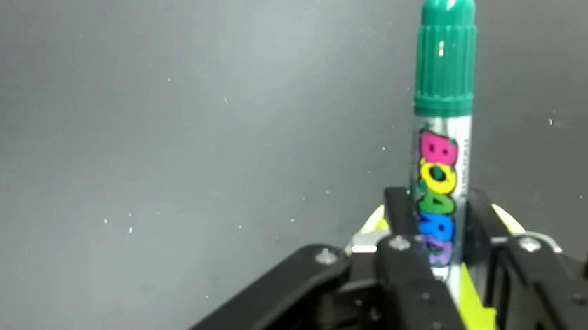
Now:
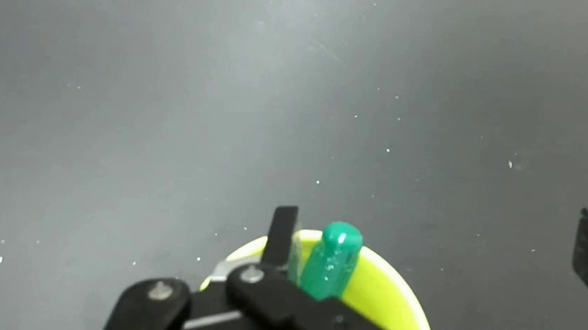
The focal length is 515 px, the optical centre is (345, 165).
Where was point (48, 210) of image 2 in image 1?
[161, 187]
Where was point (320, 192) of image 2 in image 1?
[386, 157]
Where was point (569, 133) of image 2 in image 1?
out of view
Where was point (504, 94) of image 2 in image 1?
[537, 60]
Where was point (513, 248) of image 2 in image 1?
[563, 197]
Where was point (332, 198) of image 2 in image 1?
[398, 162]
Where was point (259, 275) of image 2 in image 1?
on the gripper
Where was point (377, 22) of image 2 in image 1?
[415, 3]
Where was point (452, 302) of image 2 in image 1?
hidden
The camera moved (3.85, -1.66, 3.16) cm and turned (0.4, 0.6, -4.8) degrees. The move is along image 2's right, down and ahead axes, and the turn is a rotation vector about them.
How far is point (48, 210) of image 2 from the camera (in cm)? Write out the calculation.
In image 1: (161, 187)
Lens distortion: small
Corrected for the turn = (161, 187) rotated by (-0.4, -0.6, 4.8) degrees = (154, 175)
Disparity in x = 154 - 48 = 106 px
Pixels from centre = 154 - 345 = -191 px
Depth = (focal length * move right - pixels from centre * move ahead) / disparity = (515 * 3.85 - (-191) * 3.16) / 106 = (1982.75 - (-603.56)) / 106 = 2586.31 / 106 = 24.4 cm
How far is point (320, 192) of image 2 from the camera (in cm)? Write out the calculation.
In image 1: (386, 157)
Lens distortion: small
Corrected for the turn = (386, 157) rotated by (-0.4, -0.6, 4.8) degrees = (381, 164)
Disparity in x = 381 - 320 = 61 px
Pixels from centre = 381 - 345 = 36 px
Depth = (focal length * move right - pixels from centre * move ahead) / disparity = (515 * 3.85 - 36 * 3.16) / 61 = (1982.75 - 113.76) / 61 = 1868.99 / 61 = 30.6 cm
